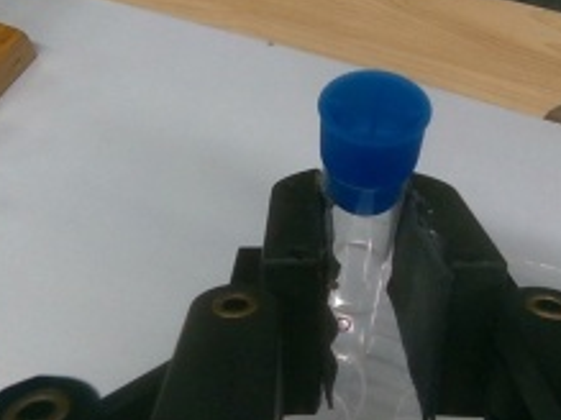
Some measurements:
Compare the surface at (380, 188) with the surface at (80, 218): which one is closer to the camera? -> surface at (380, 188)
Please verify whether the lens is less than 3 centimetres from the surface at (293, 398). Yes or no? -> no
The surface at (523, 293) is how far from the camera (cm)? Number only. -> 7.3
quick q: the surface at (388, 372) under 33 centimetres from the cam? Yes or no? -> yes
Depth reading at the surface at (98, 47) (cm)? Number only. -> 25.3
